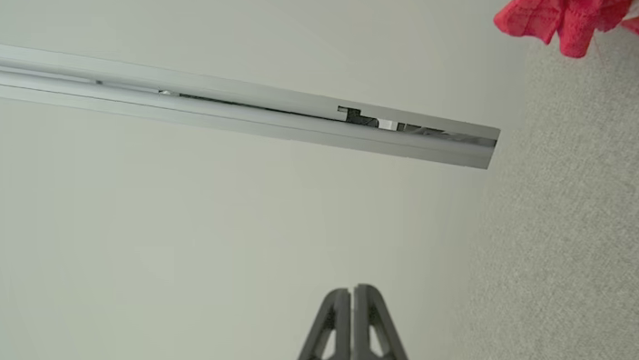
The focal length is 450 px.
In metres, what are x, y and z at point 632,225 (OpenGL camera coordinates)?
(0.139, -0.020, -0.189)

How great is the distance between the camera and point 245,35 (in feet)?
1.561

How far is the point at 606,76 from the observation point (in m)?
0.230

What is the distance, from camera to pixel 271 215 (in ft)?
1.803

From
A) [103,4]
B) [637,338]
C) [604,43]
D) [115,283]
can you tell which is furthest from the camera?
[115,283]

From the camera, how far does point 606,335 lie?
0.624 feet

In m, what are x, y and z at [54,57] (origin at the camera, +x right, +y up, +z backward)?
(-0.270, 0.124, -0.481)

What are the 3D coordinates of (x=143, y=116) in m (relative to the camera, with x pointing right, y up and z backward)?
(-0.188, 0.066, -0.498)

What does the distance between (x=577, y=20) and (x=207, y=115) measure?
1.269ft

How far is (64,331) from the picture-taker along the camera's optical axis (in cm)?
63.0

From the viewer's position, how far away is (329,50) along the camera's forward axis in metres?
0.488

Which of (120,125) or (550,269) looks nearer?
(550,269)

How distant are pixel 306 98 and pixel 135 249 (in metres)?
0.289

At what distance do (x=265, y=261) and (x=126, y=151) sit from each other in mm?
207

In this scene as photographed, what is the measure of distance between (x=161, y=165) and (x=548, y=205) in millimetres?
411

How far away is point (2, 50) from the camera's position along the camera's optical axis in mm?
481

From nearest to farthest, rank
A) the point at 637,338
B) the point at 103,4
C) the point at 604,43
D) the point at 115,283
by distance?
the point at 637,338
the point at 604,43
the point at 103,4
the point at 115,283

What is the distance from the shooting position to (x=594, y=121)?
9.22 inches

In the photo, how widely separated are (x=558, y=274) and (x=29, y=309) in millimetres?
665

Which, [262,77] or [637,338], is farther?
[262,77]

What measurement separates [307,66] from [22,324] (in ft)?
1.760

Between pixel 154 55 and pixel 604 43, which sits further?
pixel 154 55

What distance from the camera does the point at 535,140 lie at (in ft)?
0.976
